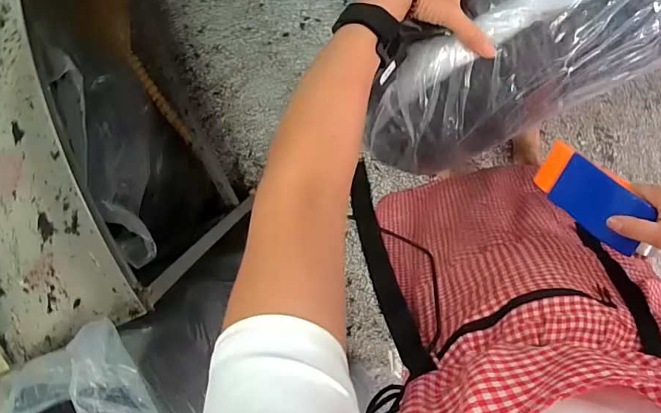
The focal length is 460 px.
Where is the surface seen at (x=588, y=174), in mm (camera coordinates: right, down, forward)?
(260, -29, 409)

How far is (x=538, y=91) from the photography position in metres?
0.443

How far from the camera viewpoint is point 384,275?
562 mm

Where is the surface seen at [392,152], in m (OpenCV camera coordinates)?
(0.066, -0.057, 0.475)

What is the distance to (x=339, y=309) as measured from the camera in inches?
10.26

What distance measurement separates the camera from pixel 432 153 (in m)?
0.484

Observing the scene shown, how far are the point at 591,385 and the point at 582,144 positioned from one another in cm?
122.6

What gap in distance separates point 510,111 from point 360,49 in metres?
0.210

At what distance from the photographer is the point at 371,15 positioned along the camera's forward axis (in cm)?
35.4

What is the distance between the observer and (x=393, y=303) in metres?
0.529

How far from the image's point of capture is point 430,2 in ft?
1.263

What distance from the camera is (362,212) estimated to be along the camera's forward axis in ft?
2.074

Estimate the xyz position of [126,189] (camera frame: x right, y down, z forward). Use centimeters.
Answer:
(-48.8, -2.3, 99.0)

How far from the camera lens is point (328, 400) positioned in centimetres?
20.3
